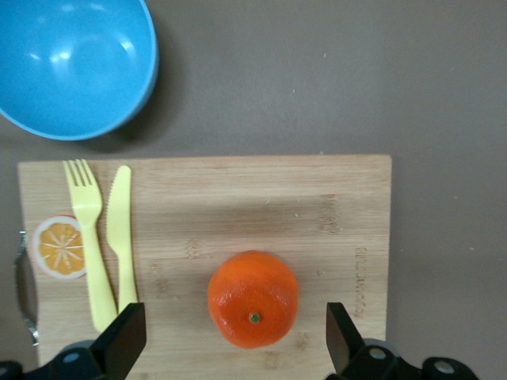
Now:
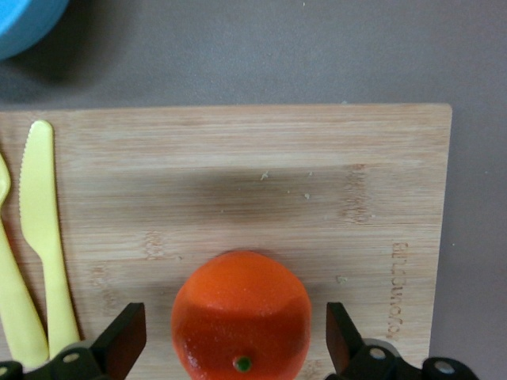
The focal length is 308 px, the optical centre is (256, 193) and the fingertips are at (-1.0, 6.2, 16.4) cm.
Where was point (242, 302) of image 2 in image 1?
[253, 280]
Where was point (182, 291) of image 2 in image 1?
[214, 276]
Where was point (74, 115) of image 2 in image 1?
[145, 162]
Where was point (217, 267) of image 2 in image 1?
[237, 261]
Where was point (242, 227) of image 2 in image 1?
[252, 236]
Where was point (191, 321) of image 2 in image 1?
[221, 292]
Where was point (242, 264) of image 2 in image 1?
[254, 259]
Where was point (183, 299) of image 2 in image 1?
[215, 280]
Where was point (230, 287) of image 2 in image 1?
[246, 272]
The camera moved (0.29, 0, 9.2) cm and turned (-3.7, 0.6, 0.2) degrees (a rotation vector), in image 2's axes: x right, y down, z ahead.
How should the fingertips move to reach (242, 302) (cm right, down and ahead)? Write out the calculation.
Same point in image 1: (253, 280)
Lens distortion: small
Corrected for the turn = (253, 280) rotated by (3.7, -0.6, -0.2) degrees = (250, 259)
Shift in y = 259 - 302 = -43 px
Pixels from centre = 259 - 193 = 66 px
Depth = (focal length × move down - pixels from centre × move ahead) / shift = (308 × 0 - 66 × 9.2) / (-43) = (0 - 607.2) / (-43) = -607.2 / (-43) = 14.1 cm
Right of the camera = (x - centre x) × depth / focal length = (242 - 256) × 14.1 / 308 = -0.6 cm
Down from the camera = (y - centre y) × depth / focal length = (302 - 193) × 14.1 / 308 = 5.0 cm
Offset = (right, down, depth) - fingertips = (-0.6, 5.0, 14.1) - (-1.0, 6.2, 16.4) = (0.4, -1.2, -2.3) cm
If I closed now, would that point be between the fingertips? maybe
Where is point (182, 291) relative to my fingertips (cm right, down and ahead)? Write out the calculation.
Same point in image 1: (214, 276)
Lens distortion: small
Corrected for the turn = (214, 276) rotated by (3.7, -0.6, -0.2) degrees = (212, 255)
Shift in y = 255 - 291 = -36 px
Pixels from centre = 255 - 193 = 62 px
Depth = (focal length × move down - pixels from centre × move ahead) / shift = (308 × 0 - 62 × 9.2) / (-36) = (0 - 570.4) / (-36) = -570.4 / (-36) = 15.8 cm
Right of the camera = (x - centre x) × depth / focal length = (182 - 256) × 15.8 / 308 = -3.8 cm
Down from the camera = (y - centre y) × depth / focal length = (291 - 193) × 15.8 / 308 = 5.0 cm
Offset = (right, down, depth) - fingertips = (-3.8, 5.0, 15.8) - (-1.0, 6.2, 16.4) = (-2.8, -1.2, -0.6) cm
If I closed now, would that point be between the fingertips? maybe
